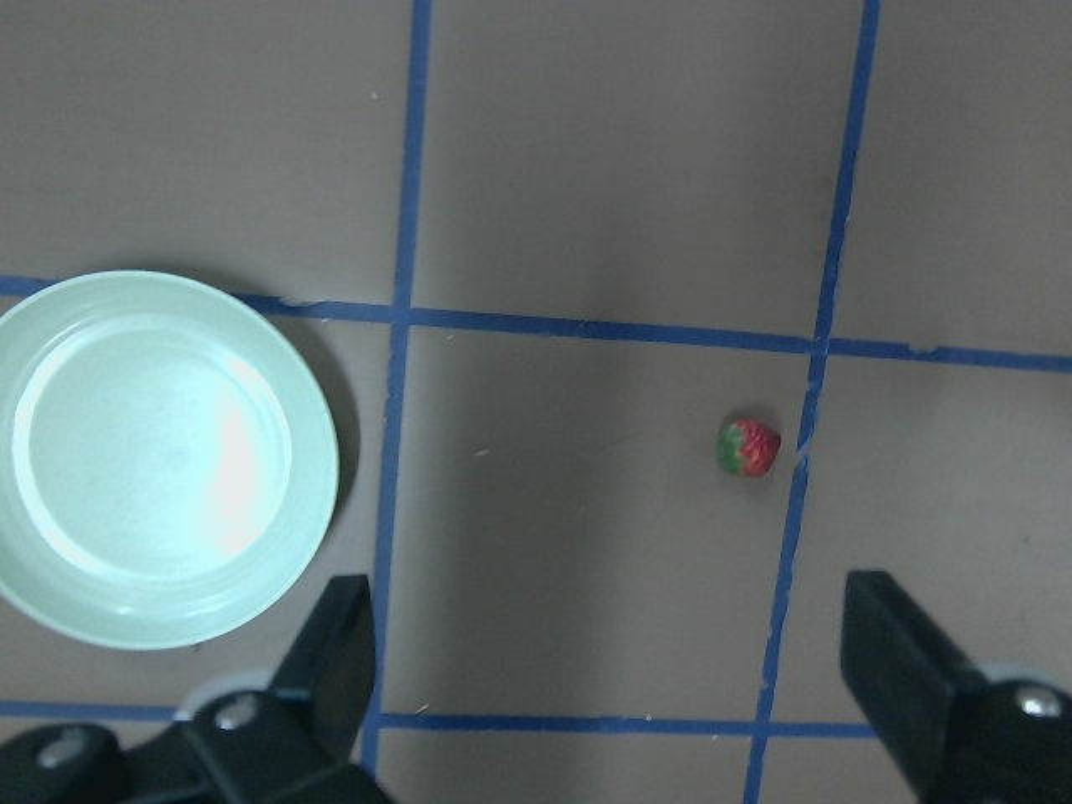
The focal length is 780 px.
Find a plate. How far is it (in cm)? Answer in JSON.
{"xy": [170, 451], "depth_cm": 42.3}
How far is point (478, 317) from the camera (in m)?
0.43
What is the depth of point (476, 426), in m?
0.44
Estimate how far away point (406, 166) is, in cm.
41.4
